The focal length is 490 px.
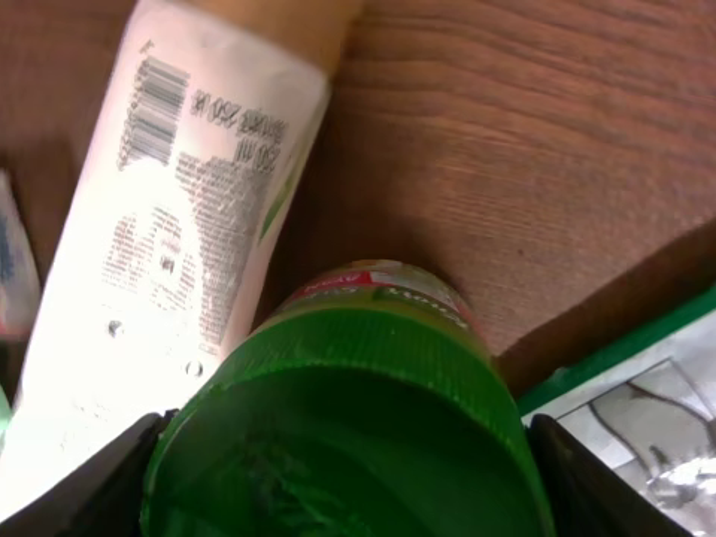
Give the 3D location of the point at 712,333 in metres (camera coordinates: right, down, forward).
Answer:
(0.091, 0.017, 0.127)

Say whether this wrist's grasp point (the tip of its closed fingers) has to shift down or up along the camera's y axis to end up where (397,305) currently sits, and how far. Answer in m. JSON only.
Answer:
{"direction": "up", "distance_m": 0.027}

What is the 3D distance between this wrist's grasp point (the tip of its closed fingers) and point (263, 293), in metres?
0.074

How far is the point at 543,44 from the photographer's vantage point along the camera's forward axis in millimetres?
135

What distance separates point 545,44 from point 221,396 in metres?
0.126

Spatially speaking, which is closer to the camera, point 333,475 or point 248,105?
point 333,475

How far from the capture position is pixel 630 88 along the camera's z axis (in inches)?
5.29

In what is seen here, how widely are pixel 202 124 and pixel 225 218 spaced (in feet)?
0.071

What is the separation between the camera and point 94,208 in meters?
0.118

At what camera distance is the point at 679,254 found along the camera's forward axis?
14.0 centimetres

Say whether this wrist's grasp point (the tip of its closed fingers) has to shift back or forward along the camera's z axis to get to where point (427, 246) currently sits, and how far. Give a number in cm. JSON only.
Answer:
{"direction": "forward", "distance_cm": 5.5}

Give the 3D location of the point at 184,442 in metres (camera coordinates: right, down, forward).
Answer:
(-0.026, 0.026, 0.070)

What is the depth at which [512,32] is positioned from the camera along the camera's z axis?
0.136 m

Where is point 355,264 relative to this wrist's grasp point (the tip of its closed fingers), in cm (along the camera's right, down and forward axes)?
(0.4, -3.6, 4.9)

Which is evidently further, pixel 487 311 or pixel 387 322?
pixel 487 311

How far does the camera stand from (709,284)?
0.461 ft

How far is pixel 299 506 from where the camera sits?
7.1 centimetres

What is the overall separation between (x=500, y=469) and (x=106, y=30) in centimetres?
16.7

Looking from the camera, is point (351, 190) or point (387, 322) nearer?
point (387, 322)

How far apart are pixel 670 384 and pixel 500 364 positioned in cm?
4.4

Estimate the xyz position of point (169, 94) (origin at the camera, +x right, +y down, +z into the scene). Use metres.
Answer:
(-0.041, -0.038, 0.103)

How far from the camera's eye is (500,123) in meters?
0.140

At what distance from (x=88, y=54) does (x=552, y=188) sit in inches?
5.98

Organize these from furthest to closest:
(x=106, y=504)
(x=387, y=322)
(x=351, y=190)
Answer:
(x=351, y=190) > (x=387, y=322) > (x=106, y=504)

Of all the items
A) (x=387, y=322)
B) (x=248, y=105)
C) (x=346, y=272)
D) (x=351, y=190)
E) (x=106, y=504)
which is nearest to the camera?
(x=106, y=504)

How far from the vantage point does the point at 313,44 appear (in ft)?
0.349

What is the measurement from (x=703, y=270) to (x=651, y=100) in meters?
0.050
